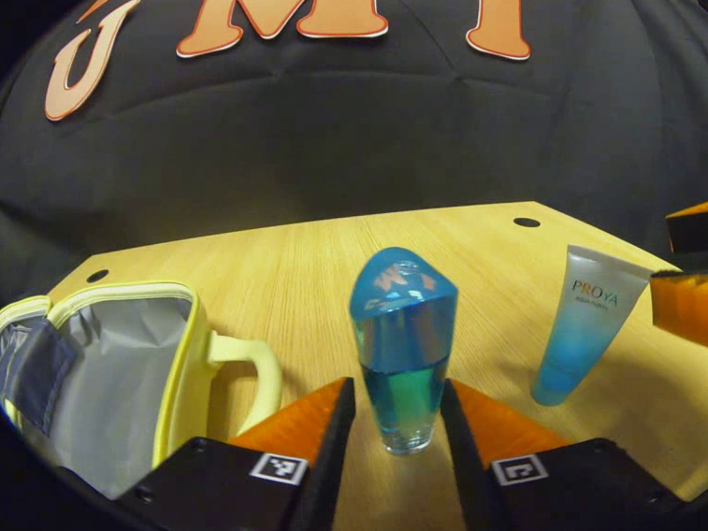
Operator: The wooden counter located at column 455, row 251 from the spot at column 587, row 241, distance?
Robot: It's about 10.7 in.
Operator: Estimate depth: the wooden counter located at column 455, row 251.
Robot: Roughly 16.7 in.
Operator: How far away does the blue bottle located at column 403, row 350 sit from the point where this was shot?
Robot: Depth: 3.8 in.
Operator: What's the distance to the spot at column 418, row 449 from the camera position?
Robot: Approximately 5.9 in.
